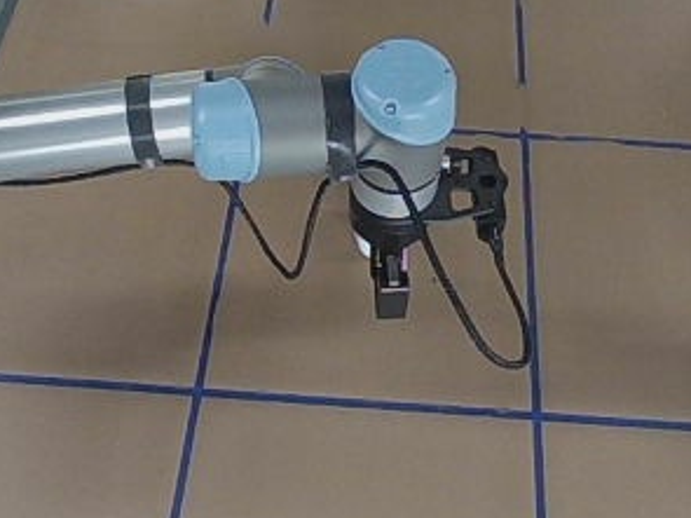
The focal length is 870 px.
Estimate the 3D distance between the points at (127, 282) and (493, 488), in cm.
51.2
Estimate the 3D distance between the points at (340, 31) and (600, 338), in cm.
60.5
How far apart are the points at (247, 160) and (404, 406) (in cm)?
50.8
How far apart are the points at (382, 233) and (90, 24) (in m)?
0.808
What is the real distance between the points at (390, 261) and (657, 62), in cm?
73.1
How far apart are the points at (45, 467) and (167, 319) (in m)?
0.212
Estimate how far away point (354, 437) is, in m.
0.995
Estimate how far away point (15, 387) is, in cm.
102.7
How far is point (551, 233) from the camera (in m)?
1.149
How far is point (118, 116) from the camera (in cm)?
73.0
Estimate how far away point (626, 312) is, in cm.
108.9
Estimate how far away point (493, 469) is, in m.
0.975
